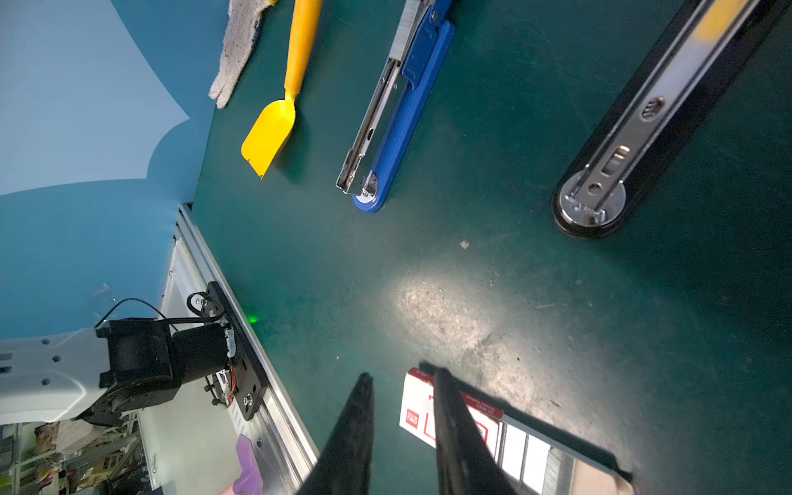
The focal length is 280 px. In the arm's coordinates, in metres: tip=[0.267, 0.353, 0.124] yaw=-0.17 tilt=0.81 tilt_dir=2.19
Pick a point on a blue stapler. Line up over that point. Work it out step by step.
Blue stapler: at (425, 33)
Spot straight below the gripper: (496, 318)
Gap right in the picture ≈ -0.036 m
Gap up in the picture ≈ 0.187 m
Picture right, in the arm's axes = (cos(yaw), sin(yaw)) = (cos(-0.17), sin(-0.17)) = (0.986, -0.169)
Picture up, in the arm's axes = (-sin(yaw), cos(yaw)) = (0.169, 0.986)
Move = gap right × picture right + gap up × picture up = -0.036 × (0.986, -0.169) + 0.187 × (0.169, 0.986) = (-0.004, 0.190) m
Target = tip + move = (0.267, 0.353) + (-0.004, 0.190) = (0.263, 0.543) m
Length of the move = √((-0.004)² + 0.190²) = 0.190 m
Lined up before the move (within 0.02 m)? 0.190 ≥ 0.02, so no
